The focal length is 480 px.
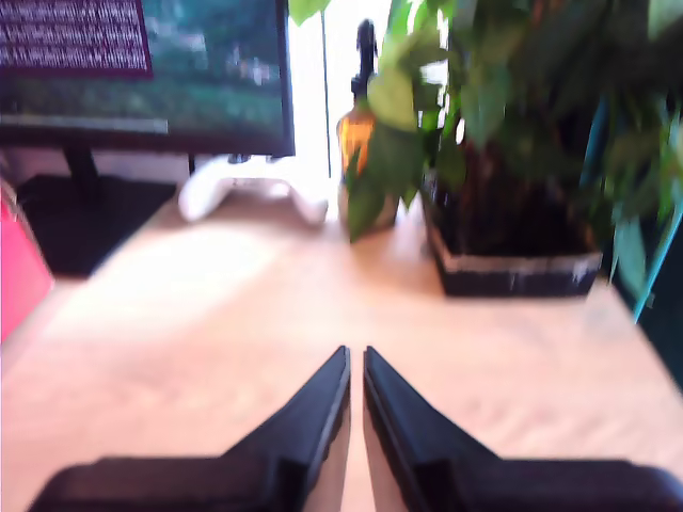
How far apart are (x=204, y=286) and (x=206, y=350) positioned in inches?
3.11

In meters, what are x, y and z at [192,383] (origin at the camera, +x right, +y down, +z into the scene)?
(-0.106, 0.088, 0.334)

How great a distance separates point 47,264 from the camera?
441 millimetres

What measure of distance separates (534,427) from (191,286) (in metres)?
0.290

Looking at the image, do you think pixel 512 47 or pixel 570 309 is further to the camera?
pixel 570 309

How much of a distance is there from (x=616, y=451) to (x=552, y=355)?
78 mm

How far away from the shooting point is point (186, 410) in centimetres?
31.6

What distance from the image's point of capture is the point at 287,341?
365mm

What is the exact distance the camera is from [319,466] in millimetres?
82

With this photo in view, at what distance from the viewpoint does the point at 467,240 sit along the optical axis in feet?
1.440

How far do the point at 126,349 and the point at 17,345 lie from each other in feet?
0.278

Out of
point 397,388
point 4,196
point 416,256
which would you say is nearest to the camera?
point 397,388

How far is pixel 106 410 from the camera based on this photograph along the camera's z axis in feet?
1.041

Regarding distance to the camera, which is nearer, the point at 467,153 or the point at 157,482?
the point at 157,482

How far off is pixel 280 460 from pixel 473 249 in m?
0.398

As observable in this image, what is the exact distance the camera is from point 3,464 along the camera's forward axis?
11.24 inches

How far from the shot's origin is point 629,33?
0.909 ft

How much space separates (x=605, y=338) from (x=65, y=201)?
21.45 inches

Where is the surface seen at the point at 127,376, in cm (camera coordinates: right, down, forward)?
(-15.4, 8.4, 34.1)

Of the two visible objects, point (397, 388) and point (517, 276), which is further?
point (517, 276)

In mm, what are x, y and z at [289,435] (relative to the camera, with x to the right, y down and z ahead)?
(-10, 31, 84)

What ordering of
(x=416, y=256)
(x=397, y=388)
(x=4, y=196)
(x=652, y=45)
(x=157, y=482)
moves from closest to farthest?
(x=157, y=482)
(x=397, y=388)
(x=652, y=45)
(x=4, y=196)
(x=416, y=256)

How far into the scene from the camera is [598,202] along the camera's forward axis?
43.4cm
